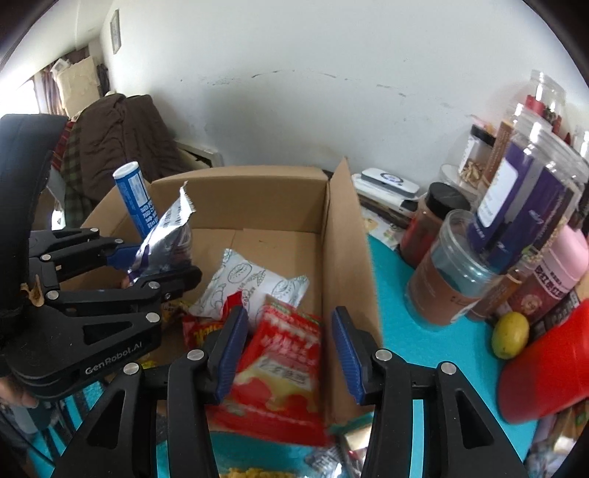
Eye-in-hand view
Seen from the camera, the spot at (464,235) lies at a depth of 6 inches.
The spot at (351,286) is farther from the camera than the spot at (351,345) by 2 inches.
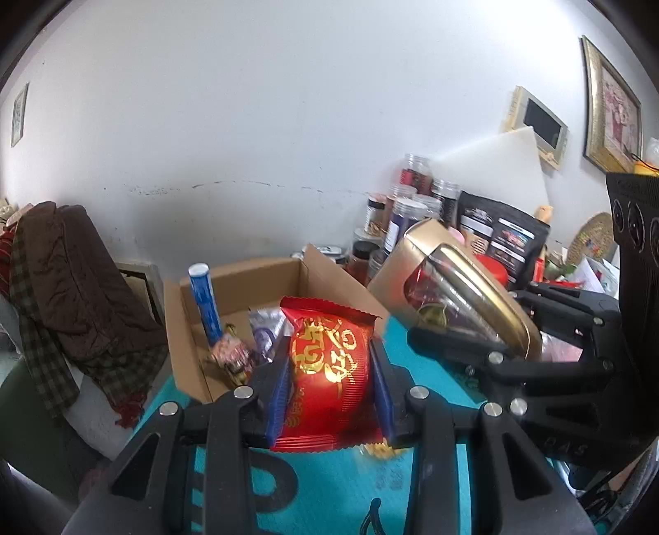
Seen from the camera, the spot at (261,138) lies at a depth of 21 inches.
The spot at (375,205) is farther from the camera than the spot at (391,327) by 3 inches.
